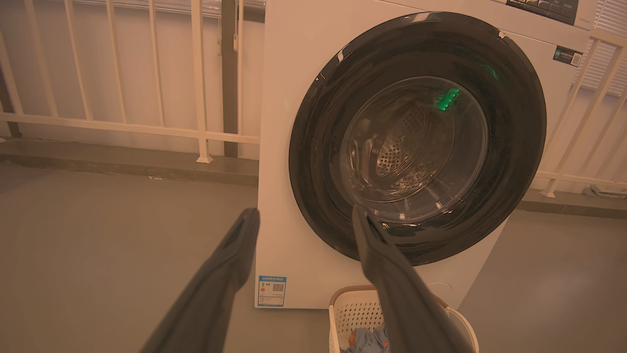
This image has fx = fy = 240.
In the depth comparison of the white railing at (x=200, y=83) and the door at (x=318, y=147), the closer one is the door.
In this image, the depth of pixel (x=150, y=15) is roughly 945 mm.
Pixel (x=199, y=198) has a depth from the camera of 1031 mm.
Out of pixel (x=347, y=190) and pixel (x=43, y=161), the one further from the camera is pixel (x=43, y=161).
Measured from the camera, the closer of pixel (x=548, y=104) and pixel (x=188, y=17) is pixel (x=548, y=104).
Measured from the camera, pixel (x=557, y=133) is 1236 mm away.
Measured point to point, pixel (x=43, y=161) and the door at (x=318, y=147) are 1397 mm apart.
